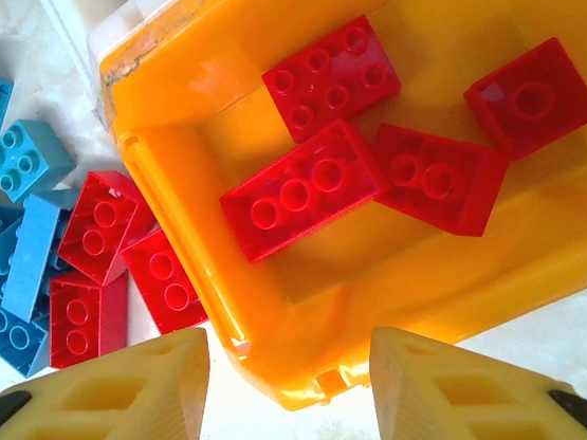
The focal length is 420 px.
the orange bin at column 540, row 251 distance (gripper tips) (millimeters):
71
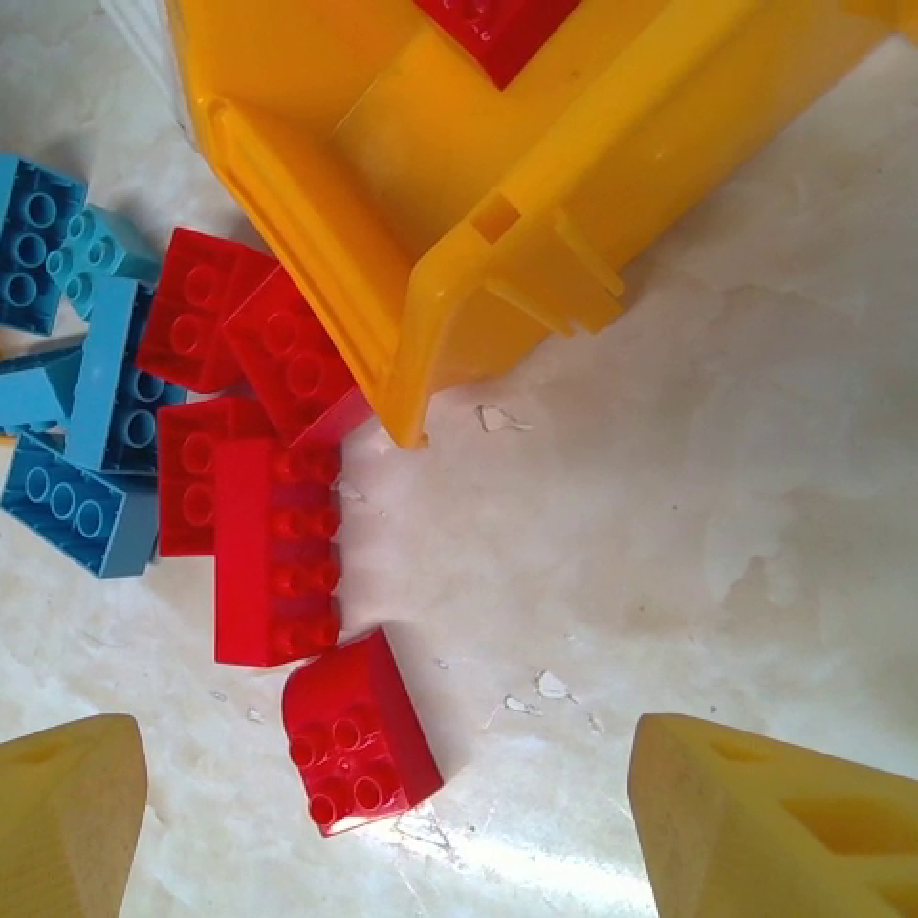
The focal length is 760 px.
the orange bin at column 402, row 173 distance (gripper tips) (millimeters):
180
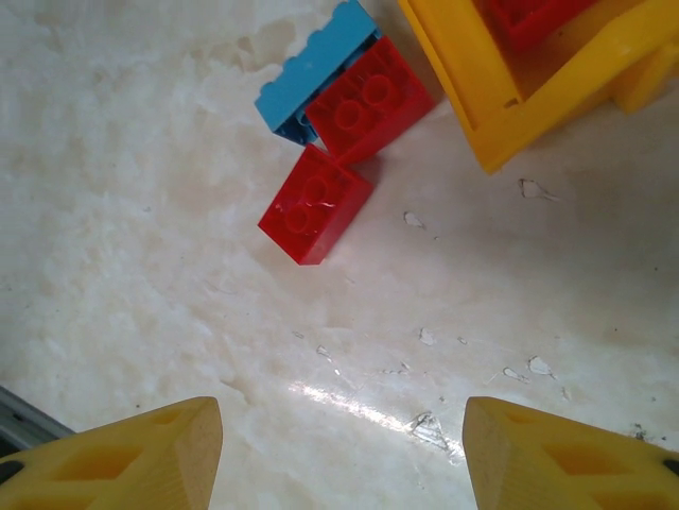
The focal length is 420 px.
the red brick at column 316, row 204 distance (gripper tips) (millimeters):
116
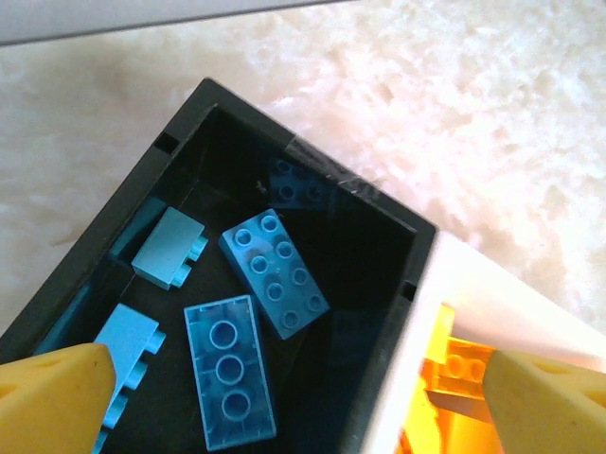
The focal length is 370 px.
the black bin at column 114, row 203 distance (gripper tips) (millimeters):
82
